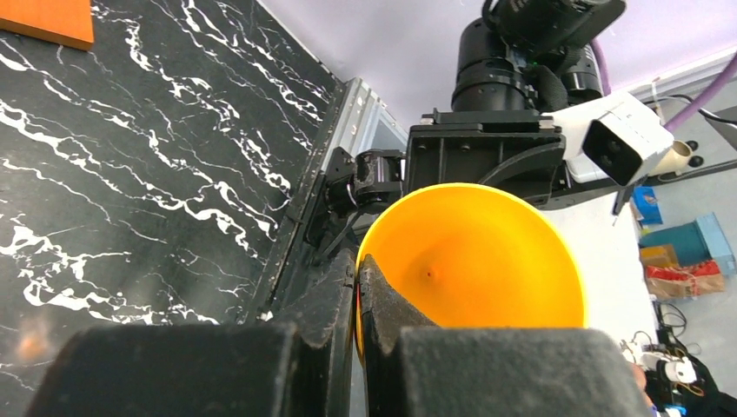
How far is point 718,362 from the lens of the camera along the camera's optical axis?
6.240 feet

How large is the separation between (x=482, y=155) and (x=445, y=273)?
107 mm

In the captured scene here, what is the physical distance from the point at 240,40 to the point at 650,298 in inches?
95.20

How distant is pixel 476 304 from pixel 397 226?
6.0cm

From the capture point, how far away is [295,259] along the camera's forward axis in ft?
1.844

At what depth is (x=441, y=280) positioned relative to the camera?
0.189 metres

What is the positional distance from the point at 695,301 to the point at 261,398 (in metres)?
2.820

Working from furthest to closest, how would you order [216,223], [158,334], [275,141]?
[275,141] > [216,223] > [158,334]

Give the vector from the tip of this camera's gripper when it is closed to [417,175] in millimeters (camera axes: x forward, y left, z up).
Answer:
(118, -42, 43)

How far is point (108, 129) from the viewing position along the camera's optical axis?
1.350ft

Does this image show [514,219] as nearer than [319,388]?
No

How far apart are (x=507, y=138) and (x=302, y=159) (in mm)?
424

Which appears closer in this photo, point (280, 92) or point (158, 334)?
point (158, 334)

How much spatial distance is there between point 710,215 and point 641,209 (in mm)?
335

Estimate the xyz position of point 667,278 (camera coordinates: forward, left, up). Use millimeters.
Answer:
(1997, -1645, -357)

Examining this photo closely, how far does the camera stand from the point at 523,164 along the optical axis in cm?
24.3

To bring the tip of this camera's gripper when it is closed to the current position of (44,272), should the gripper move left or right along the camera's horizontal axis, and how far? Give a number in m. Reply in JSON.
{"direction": "left", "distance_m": 0.291}

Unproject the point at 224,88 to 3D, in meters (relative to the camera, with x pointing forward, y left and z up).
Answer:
(0.538, 0.197, 0.178)

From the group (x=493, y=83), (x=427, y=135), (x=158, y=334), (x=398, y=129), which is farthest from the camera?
(x=398, y=129)

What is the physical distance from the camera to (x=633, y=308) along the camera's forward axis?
2005 mm

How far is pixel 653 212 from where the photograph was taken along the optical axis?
2.363m

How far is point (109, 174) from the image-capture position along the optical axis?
0.403m

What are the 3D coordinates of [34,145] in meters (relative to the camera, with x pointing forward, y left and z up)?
(0.360, 0.318, 0.065)

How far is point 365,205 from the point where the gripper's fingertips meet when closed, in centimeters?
41.0

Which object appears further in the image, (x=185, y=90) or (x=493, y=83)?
(x=185, y=90)

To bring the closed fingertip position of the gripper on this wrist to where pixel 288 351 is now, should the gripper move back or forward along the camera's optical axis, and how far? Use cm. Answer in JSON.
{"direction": "back", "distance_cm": 11.5}

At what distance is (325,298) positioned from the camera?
93 mm
